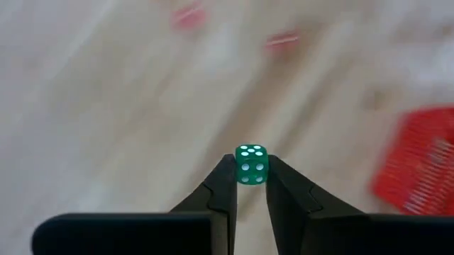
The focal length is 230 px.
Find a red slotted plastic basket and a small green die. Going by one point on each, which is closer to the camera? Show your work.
Red slotted plastic basket: at (413, 181), depth ≈ 26.7 cm
Small green die: at (251, 155), depth ≈ 9.7 cm
Compare the depths: 9.7 < 26.7
Closer to the camera: small green die
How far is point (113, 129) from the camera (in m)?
0.20
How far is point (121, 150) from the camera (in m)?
0.20
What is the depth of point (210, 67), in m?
0.22
